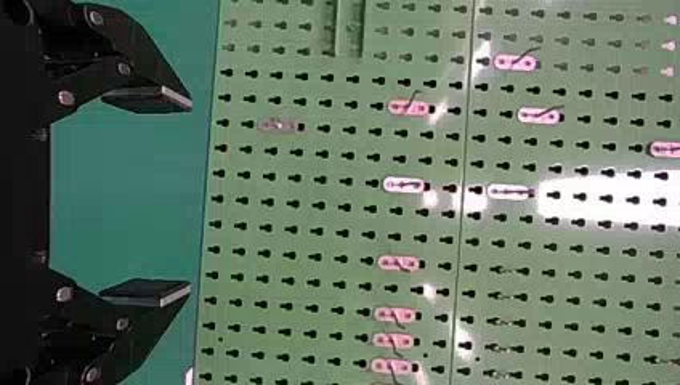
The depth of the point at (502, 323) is 654 mm.
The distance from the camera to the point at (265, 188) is 663 mm.
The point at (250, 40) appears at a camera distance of 665 mm.
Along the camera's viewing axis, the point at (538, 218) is 646 mm out.
